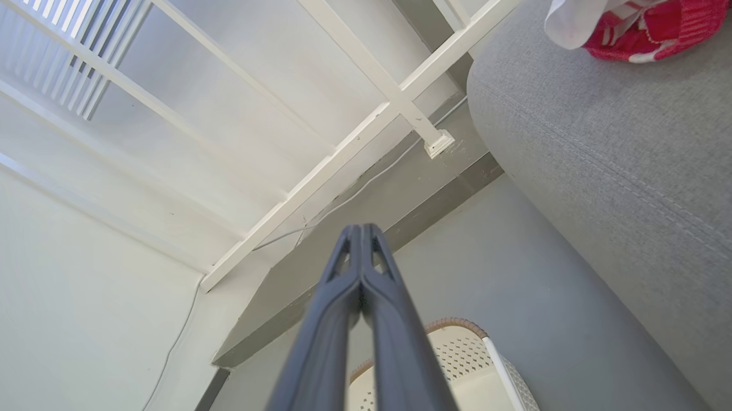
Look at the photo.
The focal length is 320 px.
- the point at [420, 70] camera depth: 27.8 in
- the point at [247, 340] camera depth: 38.0 in
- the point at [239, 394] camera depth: 36.8 in
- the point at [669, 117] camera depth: 7.5 in
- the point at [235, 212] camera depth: 42.3 in
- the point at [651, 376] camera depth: 14.6 in
